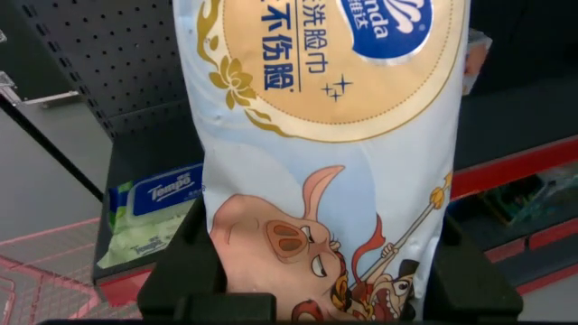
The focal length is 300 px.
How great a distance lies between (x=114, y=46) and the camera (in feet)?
1.535

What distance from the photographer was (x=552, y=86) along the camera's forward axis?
0.553 metres

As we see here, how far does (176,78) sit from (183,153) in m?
0.134

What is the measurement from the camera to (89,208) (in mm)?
1661

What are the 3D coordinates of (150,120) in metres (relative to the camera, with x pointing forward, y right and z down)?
(0.564, -0.258, -0.087)

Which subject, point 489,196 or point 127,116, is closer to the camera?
point 127,116

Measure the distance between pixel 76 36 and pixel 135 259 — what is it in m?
0.343

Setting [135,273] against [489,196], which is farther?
[489,196]

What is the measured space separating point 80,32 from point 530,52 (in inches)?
33.57

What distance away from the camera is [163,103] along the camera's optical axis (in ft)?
1.804

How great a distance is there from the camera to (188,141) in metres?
0.532

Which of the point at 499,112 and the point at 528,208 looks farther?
the point at 528,208

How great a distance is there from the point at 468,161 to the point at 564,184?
18.68 inches

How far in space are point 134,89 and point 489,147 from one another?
59.0 centimetres

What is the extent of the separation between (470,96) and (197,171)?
0.502 metres

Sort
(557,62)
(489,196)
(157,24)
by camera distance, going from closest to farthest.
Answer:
(157,24)
(557,62)
(489,196)

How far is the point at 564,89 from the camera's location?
1.779 ft

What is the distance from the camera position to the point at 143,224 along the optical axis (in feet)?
1.145

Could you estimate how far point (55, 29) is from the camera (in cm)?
43.4

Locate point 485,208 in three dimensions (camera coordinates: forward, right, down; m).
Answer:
(0.849, 0.567, 0.121)

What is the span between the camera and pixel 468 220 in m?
0.832

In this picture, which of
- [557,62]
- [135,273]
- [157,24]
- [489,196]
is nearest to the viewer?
[135,273]

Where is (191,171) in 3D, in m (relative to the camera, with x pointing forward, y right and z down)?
(0.397, -0.127, 0.007)
